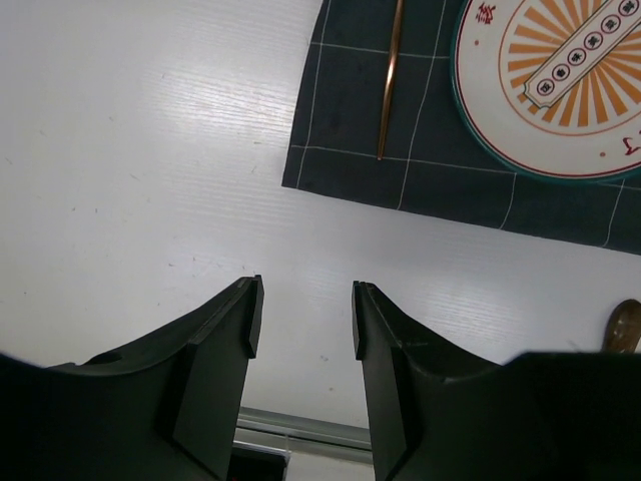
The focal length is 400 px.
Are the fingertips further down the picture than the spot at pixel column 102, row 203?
Yes.
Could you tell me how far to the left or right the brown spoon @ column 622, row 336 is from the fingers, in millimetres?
306 millimetres to the right, more or less.
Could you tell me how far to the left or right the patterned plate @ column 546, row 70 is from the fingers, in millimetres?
193 millimetres to the right, more or less.
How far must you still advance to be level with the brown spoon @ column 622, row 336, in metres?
About 0.10 metres along the axis.
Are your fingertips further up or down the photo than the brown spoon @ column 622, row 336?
In the photo, the fingertips appear further up.
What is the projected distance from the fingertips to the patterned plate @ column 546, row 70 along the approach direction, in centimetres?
Around 24 centimetres forward.
